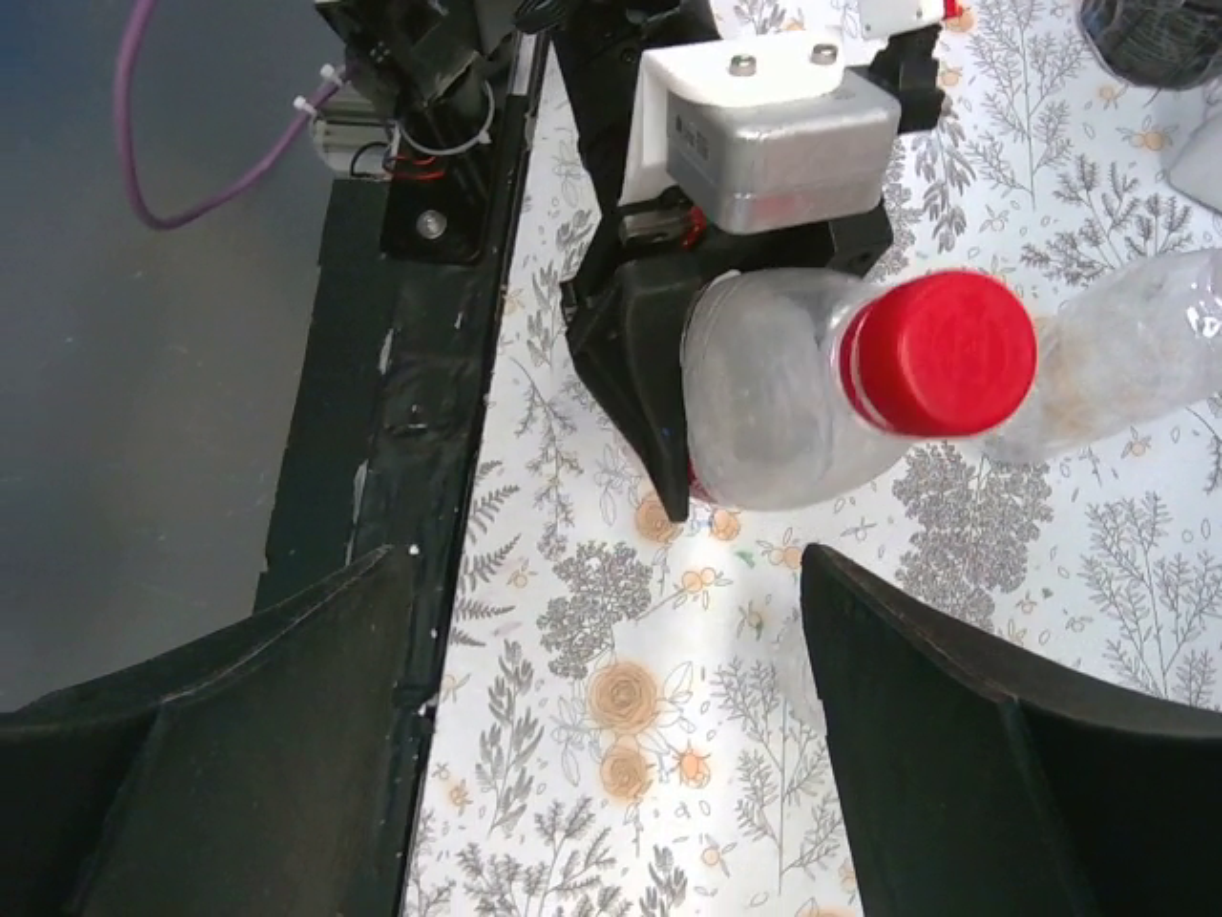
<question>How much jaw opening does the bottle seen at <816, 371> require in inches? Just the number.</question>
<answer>2.0</answer>
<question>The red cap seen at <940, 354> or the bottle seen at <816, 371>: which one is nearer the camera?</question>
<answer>red cap</answer>
